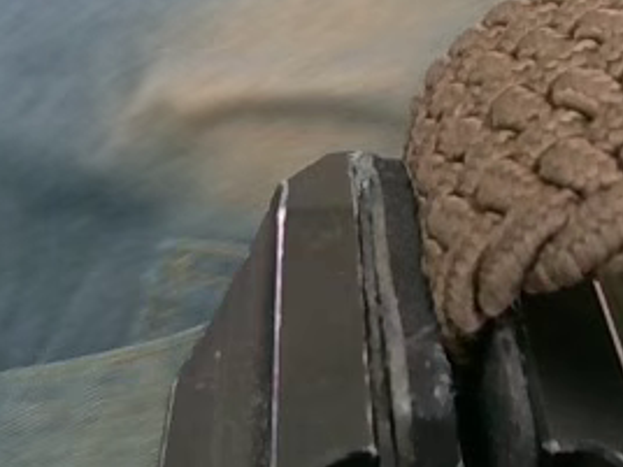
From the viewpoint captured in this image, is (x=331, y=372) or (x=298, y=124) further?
(x=298, y=124)

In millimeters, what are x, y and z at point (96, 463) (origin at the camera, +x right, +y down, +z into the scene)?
(-47, 50, 209)

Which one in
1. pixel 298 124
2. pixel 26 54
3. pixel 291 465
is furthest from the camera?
pixel 26 54

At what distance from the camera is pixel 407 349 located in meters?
0.064

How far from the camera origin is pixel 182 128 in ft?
0.807

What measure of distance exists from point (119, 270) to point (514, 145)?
0.180 metres

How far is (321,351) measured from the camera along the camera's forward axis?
0.063 metres

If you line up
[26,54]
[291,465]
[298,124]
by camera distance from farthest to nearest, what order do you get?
[26,54] → [298,124] → [291,465]

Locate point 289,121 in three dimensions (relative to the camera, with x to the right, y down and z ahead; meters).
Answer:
(-0.005, -0.028, 0.220)

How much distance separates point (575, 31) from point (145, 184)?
18.5 centimetres

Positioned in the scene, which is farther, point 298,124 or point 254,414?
point 298,124

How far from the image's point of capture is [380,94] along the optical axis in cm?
20.6

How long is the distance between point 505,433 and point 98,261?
0.190m

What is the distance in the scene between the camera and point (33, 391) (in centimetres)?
23.2

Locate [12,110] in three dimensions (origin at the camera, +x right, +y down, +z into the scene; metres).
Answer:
(-0.100, -0.042, 0.309)

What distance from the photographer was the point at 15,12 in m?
0.341

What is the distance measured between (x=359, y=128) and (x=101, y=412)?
88 mm

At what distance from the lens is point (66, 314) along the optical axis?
0.239 metres

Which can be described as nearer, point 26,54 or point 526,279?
point 526,279

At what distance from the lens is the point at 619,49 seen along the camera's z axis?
66 millimetres

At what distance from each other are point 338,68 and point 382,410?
16.5 cm

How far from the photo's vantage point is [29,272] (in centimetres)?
25.8

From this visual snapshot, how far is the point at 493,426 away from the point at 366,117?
146 millimetres
